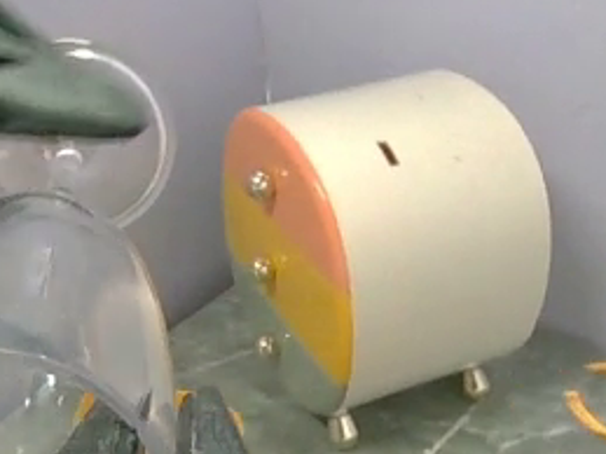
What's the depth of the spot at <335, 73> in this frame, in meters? 0.883
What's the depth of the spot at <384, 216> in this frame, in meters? 0.630
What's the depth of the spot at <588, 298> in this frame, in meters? 0.821
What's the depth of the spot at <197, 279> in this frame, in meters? 0.946
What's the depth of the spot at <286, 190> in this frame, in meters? 0.667
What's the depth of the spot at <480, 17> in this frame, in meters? 0.767
